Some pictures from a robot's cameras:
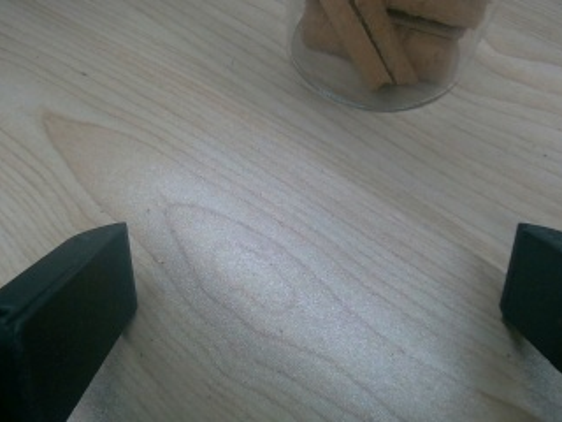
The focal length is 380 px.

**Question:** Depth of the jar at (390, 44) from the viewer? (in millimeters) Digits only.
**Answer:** 112

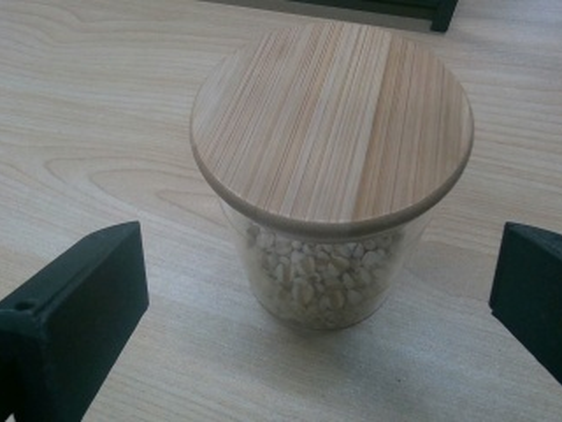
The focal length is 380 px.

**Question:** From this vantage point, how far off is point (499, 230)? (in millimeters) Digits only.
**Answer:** 164

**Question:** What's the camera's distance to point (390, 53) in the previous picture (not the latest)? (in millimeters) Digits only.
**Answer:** 114

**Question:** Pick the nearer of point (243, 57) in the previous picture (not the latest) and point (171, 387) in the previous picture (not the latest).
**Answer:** point (171, 387) in the previous picture (not the latest)

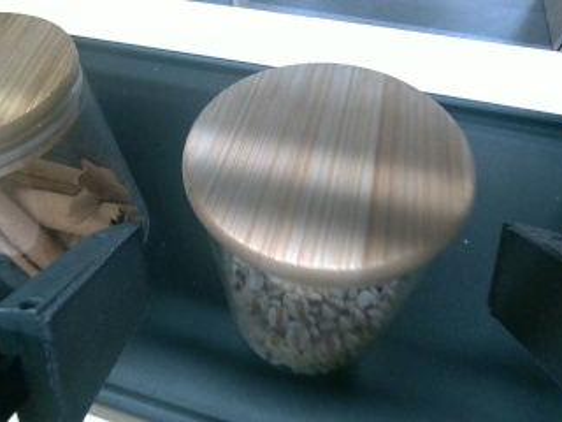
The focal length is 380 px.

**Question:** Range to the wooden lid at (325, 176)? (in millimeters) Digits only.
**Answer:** 82

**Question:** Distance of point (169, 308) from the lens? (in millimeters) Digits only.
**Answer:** 151

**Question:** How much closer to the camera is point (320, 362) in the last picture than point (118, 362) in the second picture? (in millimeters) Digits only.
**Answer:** 22

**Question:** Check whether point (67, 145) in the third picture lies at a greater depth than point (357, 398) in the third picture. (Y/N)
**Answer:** N

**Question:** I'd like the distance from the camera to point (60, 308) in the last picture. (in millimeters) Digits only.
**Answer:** 61

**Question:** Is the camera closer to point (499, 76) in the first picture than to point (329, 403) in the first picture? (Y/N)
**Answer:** N

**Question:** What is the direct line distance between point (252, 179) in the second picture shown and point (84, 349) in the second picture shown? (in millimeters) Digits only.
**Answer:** 44

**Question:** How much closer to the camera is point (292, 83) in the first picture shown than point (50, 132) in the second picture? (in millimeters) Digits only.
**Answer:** 67

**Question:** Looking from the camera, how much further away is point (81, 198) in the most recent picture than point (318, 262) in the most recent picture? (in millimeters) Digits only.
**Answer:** 37

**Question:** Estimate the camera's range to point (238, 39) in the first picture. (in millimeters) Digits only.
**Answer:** 152

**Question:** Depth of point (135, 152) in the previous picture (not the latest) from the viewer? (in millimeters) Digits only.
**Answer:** 198

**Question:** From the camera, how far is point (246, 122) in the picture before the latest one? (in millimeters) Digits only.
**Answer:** 89

